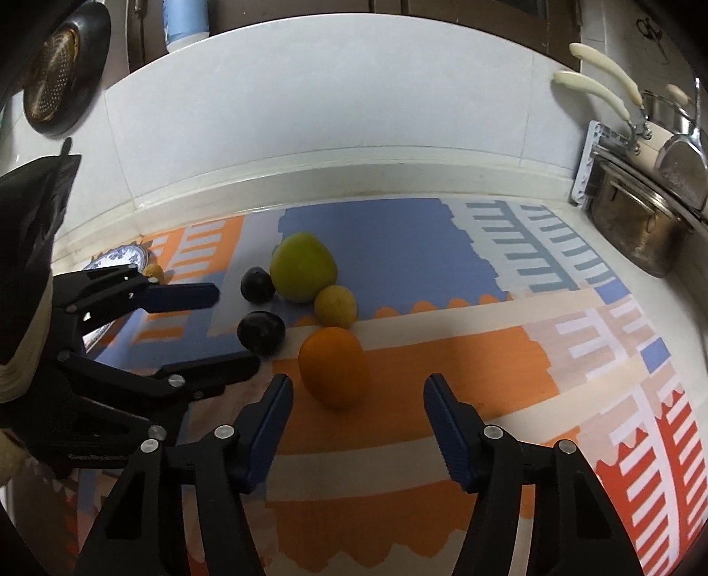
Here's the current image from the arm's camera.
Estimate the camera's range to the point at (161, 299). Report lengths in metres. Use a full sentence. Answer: The point at (161, 299) appears at a camera distance of 0.137 metres.
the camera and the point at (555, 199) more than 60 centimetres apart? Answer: Nope
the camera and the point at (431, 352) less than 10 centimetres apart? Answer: Nope
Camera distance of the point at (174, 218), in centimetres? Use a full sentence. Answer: In camera coordinates, the point at (174, 218) has a depth of 30.6 centimetres.
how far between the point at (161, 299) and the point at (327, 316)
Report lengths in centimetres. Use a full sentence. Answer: Measured point to point, the point at (161, 299) and the point at (327, 316) are 10.9 centimetres apart.
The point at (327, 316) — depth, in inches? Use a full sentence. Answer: The point at (327, 316) has a depth from the camera of 6.8 inches.
